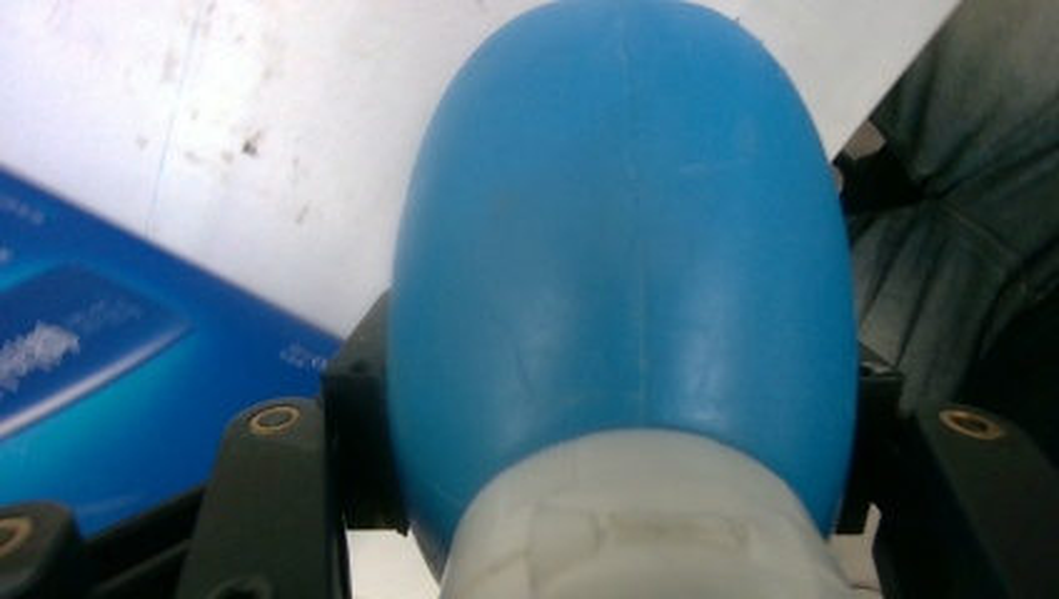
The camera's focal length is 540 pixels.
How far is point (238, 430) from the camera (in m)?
0.071
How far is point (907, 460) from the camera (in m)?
0.071
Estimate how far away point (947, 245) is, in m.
0.411
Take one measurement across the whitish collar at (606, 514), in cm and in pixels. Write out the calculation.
Physical span ≈ 3.4 cm
Edge pixels: (465, 514), (805, 514)
Apparent span = 805 - 465 = 340 px
